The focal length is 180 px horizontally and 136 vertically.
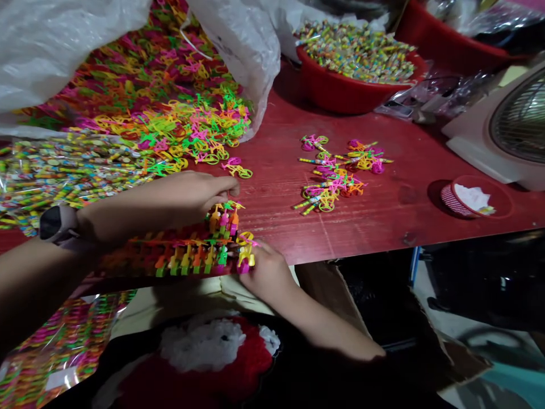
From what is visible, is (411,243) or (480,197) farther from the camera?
(480,197)

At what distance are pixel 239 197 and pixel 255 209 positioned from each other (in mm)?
49

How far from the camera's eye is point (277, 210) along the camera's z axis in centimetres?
37.6

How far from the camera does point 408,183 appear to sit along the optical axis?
473 mm

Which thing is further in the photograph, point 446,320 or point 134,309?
point 446,320

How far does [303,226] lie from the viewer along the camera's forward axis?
1.217 feet

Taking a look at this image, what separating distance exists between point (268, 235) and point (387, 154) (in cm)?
44.5

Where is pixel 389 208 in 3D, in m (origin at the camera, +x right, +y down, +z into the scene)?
(0.271, 0.013, 0.429)

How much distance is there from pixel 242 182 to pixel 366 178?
309 millimetres

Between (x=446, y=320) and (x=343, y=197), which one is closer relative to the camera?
(x=343, y=197)

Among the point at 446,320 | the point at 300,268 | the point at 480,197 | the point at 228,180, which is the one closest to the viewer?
the point at 228,180

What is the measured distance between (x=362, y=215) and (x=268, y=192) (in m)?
0.220

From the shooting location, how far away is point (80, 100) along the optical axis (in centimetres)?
36.6

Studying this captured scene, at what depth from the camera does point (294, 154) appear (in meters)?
0.452

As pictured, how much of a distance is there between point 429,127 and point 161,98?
0.797m

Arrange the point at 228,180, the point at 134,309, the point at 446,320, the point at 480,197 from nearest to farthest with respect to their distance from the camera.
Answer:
the point at 228,180 → the point at 134,309 → the point at 480,197 → the point at 446,320

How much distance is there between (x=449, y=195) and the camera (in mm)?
452

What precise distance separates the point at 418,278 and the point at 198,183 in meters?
1.396

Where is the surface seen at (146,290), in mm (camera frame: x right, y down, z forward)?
(-267, 238, 360)

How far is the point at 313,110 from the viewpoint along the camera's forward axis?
562 mm

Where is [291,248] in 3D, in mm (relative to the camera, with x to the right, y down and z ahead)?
(35, 112, 345)

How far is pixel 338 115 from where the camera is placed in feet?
1.822

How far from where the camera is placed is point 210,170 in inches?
15.54
